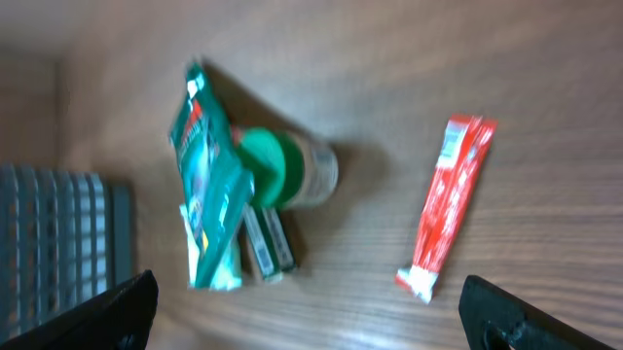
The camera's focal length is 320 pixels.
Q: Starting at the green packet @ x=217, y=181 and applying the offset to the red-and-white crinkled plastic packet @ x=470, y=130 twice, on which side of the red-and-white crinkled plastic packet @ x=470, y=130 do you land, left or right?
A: Right.
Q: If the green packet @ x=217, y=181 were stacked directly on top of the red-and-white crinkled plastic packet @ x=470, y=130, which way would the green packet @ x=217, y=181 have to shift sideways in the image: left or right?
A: Right.
